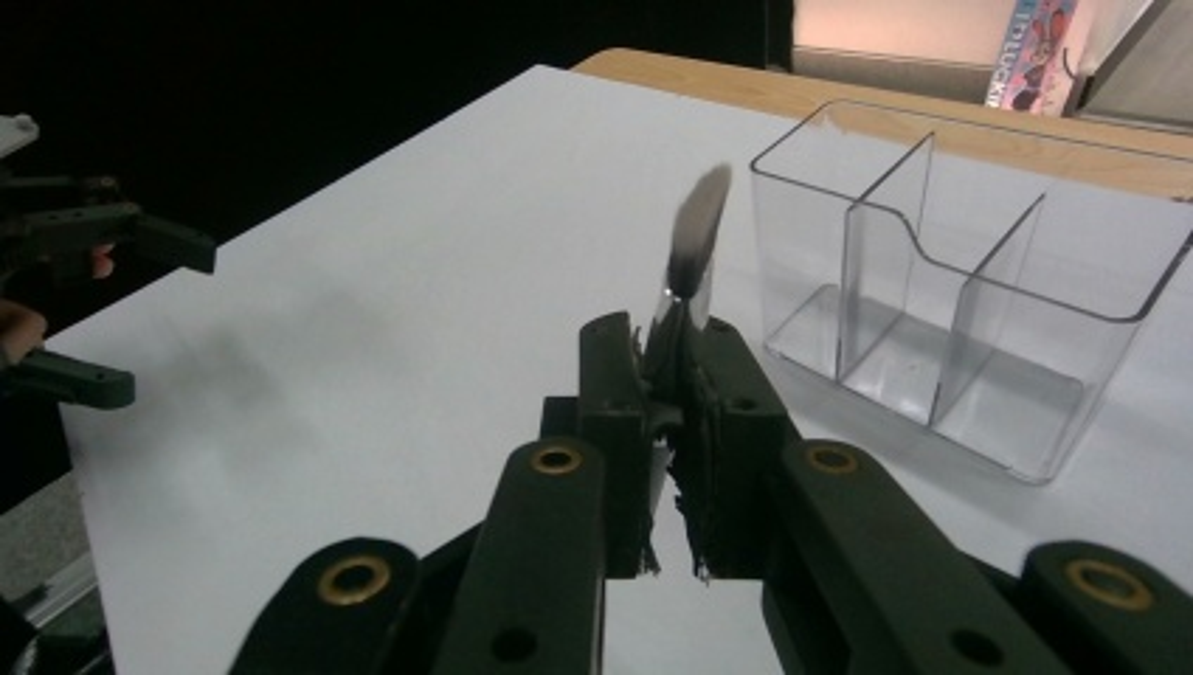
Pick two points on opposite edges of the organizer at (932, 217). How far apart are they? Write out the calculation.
Physical span ~ 12.4 cm
Edges: (761, 259), (1138, 326)
Apparent span = sqrt((1138 - 761)**2 + (326 - 259)**2) = 383 px
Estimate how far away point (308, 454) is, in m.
0.32
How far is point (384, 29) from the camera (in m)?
1.05
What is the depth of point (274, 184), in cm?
102.0
